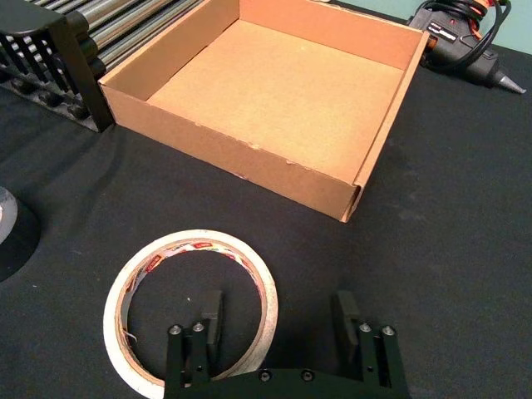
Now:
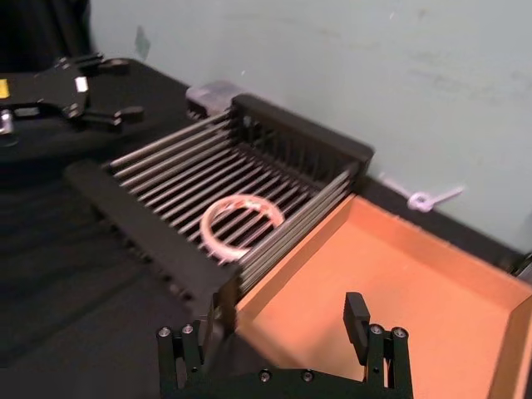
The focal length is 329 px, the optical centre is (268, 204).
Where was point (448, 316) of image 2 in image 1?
[345, 80]
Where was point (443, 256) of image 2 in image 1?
[337, 24]
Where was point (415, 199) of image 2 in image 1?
out of view
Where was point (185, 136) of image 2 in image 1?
out of view
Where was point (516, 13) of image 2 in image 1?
out of view
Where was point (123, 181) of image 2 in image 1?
out of view
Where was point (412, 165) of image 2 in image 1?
out of view
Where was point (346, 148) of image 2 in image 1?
out of view
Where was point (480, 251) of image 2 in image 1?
hidden
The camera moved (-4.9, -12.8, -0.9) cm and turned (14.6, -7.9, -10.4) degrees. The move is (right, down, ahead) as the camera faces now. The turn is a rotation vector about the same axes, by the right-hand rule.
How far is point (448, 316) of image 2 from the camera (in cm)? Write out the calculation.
In image 1: (345, 80)
Lens distortion: small
Without the rotation = (345, 80) rotated by (-14.6, 7.9, 10.4) degrees = (403, 185)
Parallax in y = 185 - 316 = -131 px
Pixels from centre = 185 - 204 = -19 px
Depth = (focal length × move down - pixels from centre × move ahead) / parallax = (329 × (-12.8) - (-19) × (-0.9)) / (-131) = (-4211.2 - 17.1) / (-131) = -4228.3 / (-131) = 32.3 cm
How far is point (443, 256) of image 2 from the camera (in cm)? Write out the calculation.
In image 1: (337, 24)
Lens distortion: small
Without the rotation = (337, 24) rotated by (-14.6, 7.9, 10.4) degrees = (400, 134)
Parallax in y = 134 - 256 = -122 px
Pixels from centre = 134 - 204 = -70 px
Depth = (focal length × move down - pixels from centre × move ahead) / parallax = (329 × (-12.8) - (-70) × (-0.9)) / (-122) = (-4211.2 - 63) / (-122) = -4274.2 / (-122) = 35.0 cm
